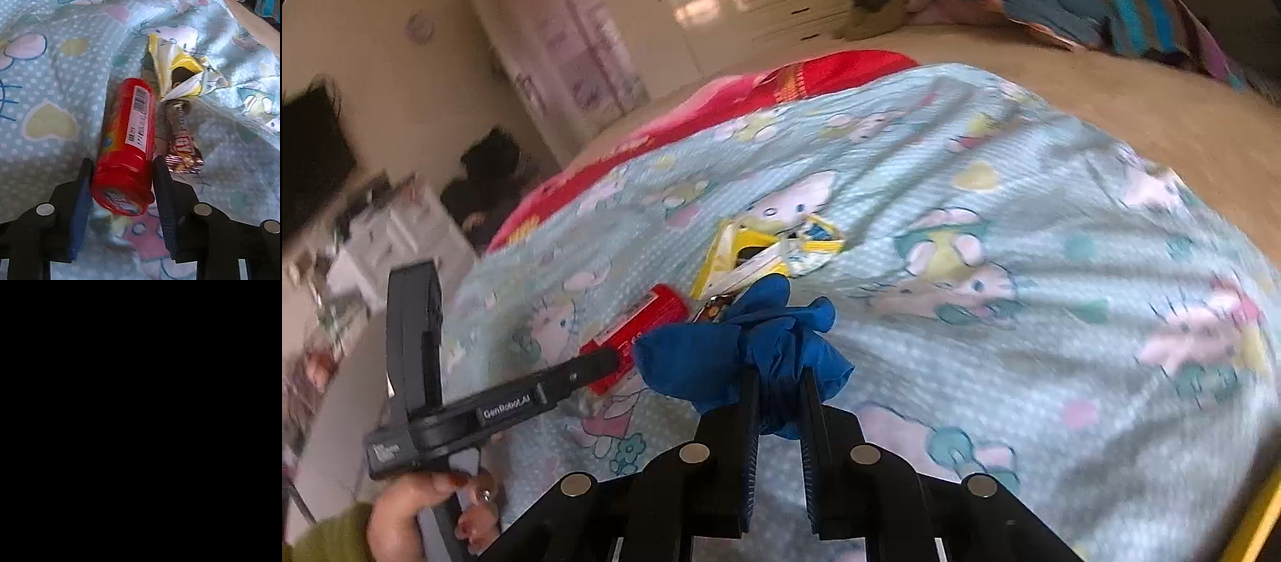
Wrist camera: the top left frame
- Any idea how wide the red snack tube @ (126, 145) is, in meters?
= 0.028
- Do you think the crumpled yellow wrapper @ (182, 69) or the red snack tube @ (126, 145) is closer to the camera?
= red snack tube
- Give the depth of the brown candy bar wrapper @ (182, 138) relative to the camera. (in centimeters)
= 17.0
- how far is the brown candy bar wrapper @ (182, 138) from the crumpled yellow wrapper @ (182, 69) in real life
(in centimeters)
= 8.3
